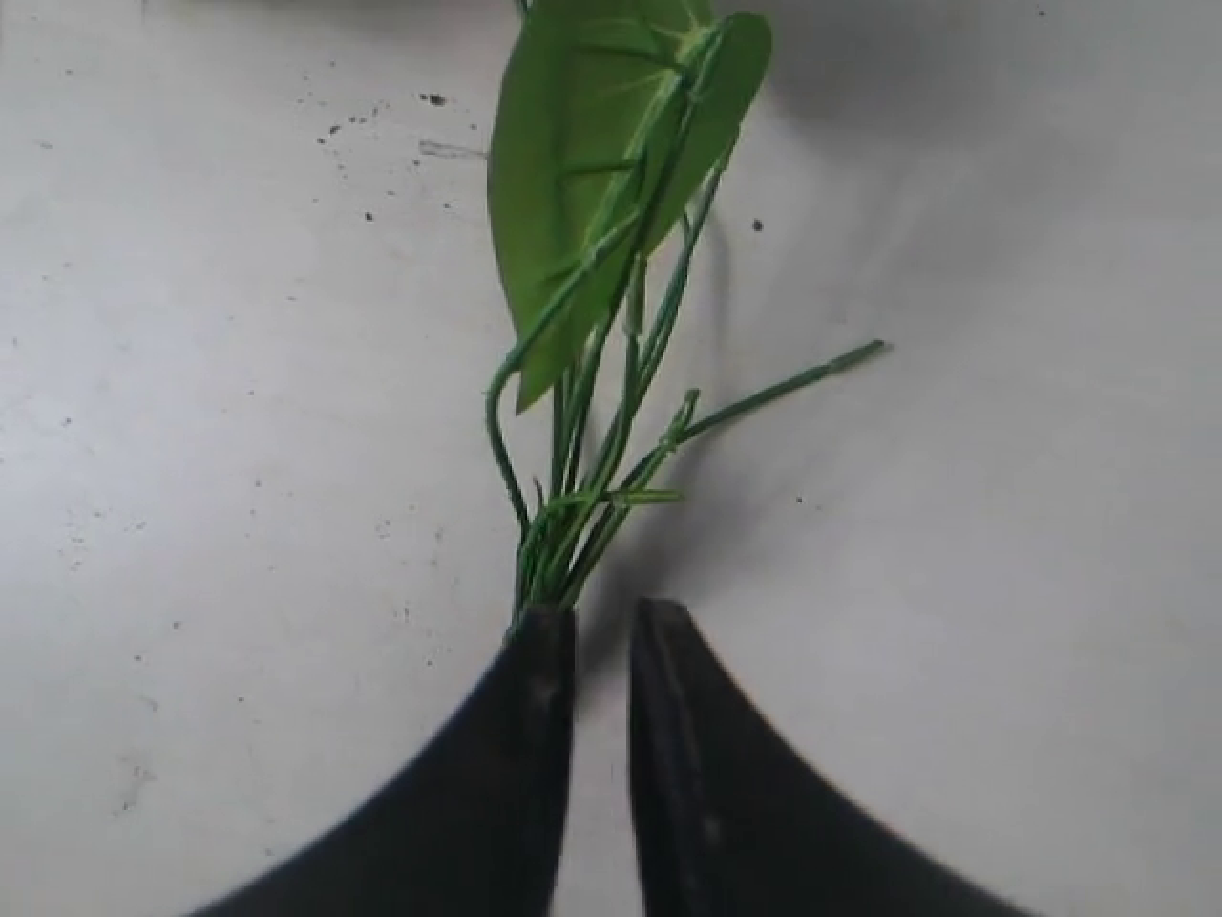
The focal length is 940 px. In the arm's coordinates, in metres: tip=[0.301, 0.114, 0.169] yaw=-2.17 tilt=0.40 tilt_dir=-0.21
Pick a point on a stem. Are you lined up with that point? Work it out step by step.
Stem: pixel (575, 518)
Where the gripper would land: (687, 523)
Offset right in the picture ≈ -0.029 m
Offset up in the picture ≈ 0.005 m
Picture right, in the arm's axes = (cos(yaw), sin(yaw)) = (cos(-2.17), sin(-2.17)) = (-0.564, -0.826)
Picture up, in the arm's axes = (-sin(yaw), cos(yaw)) = (0.826, -0.564)
Move = offset right · picture right + offset up · picture up = -0.029 · (-0.564, -0.826) + 0.005 · (0.826, -0.564) = (0.020, 0.021) m
Goal = tip + move = (0.301, 0.114) + (0.020, 0.021) = (0.321, 0.135) m
Length of the move = √(0.020² + 0.021²) = 0.029 m
Lined up (within 0.02 m)? 0.029 ≥ 0.02, so no
